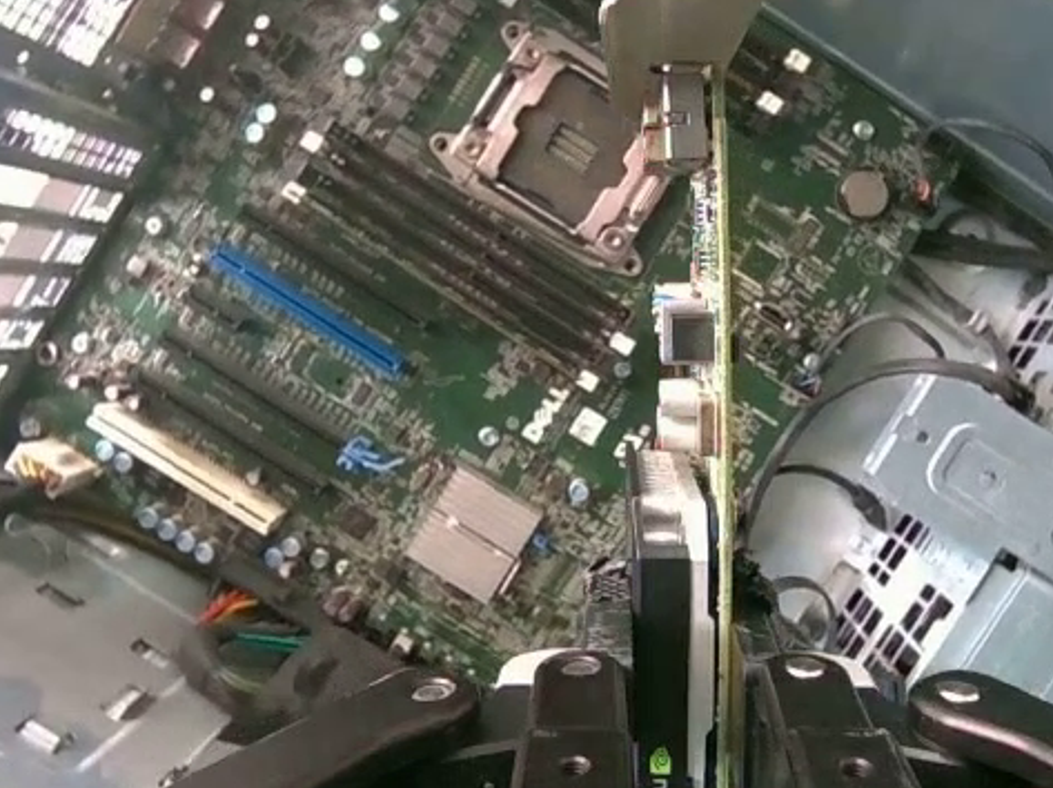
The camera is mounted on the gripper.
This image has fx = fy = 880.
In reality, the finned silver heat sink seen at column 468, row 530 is 4 centimeters wide.
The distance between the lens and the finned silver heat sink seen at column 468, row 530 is 36 centimeters.
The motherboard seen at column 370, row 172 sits 36 centimeters from the camera.
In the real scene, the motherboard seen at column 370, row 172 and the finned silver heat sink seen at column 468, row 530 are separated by 15 centimeters, point to point.
